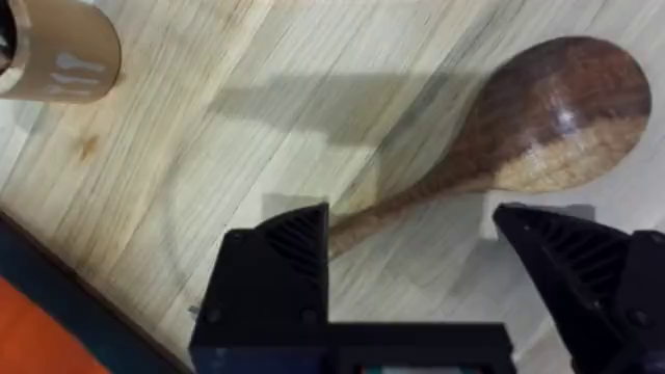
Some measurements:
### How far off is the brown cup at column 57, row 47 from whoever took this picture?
~18.4 centimeters

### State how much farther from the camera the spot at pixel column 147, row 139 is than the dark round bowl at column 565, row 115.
~5.6 centimeters

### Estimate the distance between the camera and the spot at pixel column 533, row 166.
~18.6 centimeters

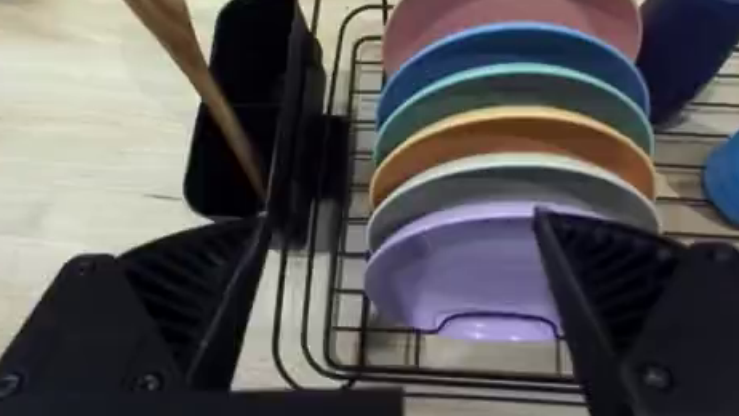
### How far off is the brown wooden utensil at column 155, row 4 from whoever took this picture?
~32.2 centimeters

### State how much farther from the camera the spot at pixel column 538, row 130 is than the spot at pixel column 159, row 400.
~18.8 centimeters

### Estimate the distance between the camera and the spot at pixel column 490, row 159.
~29.2 centimeters

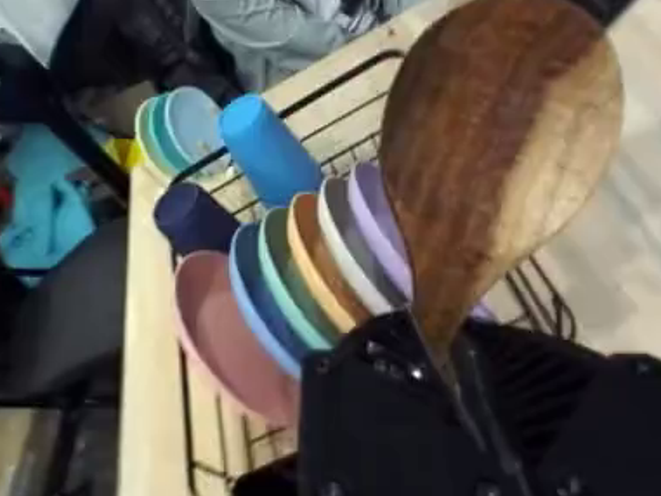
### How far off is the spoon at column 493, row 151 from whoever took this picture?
~18.2 centimeters

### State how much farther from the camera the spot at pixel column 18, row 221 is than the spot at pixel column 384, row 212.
~164.6 centimeters

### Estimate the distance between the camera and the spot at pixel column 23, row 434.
~187.7 centimeters

